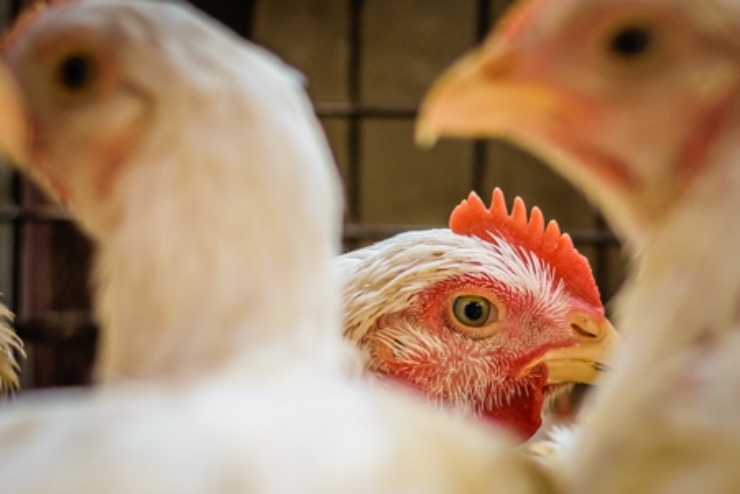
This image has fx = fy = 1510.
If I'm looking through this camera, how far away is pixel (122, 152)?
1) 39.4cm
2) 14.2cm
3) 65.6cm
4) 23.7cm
4
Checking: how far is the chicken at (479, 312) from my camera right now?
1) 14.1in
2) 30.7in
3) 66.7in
1
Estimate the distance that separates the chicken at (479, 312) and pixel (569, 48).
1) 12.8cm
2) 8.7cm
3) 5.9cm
1
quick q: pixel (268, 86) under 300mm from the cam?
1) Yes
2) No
1
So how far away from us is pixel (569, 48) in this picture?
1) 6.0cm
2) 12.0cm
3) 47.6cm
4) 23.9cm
4
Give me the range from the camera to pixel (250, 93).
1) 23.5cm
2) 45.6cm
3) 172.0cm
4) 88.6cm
1
